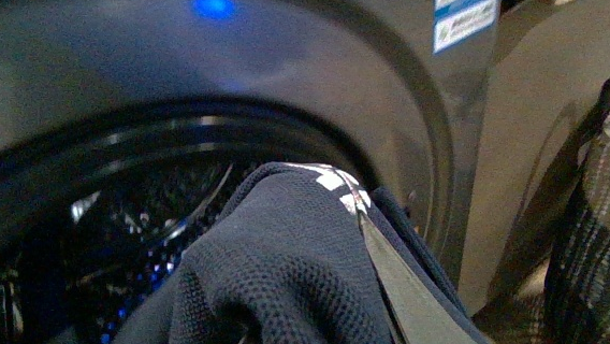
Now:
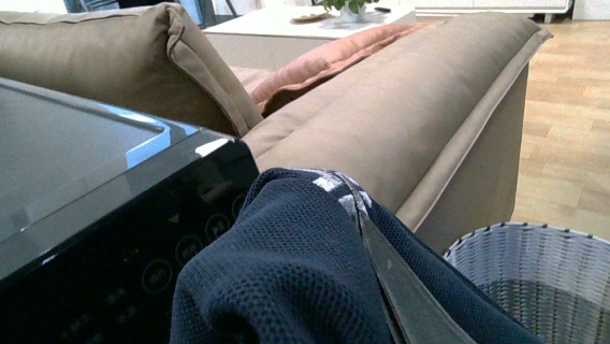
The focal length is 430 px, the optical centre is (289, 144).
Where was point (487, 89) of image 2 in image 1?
out of view
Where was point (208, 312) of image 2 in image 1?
on the gripper
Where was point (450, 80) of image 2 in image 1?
out of view
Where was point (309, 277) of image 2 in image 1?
on the gripper
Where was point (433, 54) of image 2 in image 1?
out of view
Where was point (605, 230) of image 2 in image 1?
out of view
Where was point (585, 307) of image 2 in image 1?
out of view
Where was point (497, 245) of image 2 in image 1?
out of view
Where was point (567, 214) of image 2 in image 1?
out of view
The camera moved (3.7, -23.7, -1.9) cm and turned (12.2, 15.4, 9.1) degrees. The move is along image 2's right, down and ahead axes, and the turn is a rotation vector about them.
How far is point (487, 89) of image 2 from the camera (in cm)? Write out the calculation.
Same point in image 1: out of view, so can't triangulate
Estimated depth ≈ 75.9 cm
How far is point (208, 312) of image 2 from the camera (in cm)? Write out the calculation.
Same point in image 1: it moves with the camera, so can't triangulate
Estimated depth ≈ 6.4 cm
